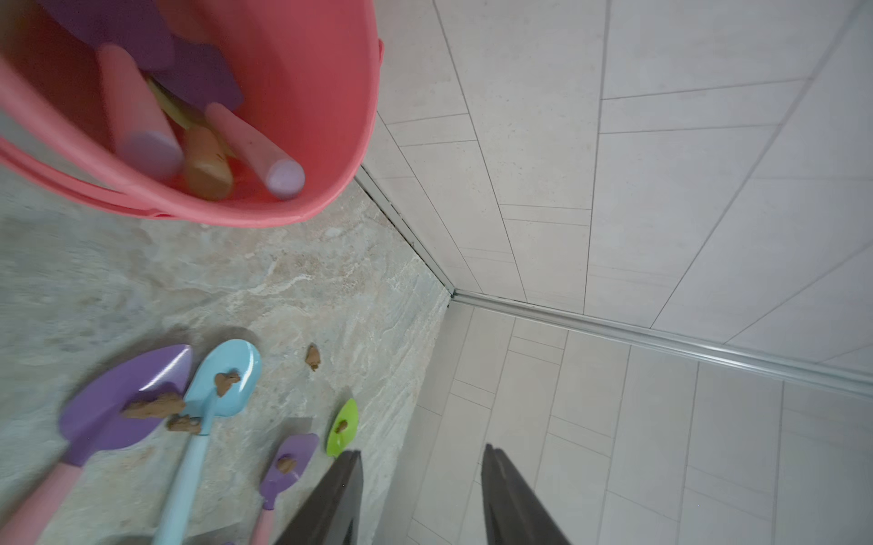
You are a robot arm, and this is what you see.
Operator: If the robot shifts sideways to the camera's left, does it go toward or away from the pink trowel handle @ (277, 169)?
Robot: toward
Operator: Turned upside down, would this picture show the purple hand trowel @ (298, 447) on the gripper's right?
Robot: yes
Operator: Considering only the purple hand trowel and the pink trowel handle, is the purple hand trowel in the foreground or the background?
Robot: the background
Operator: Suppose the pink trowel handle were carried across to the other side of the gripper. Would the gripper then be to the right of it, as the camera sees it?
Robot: no
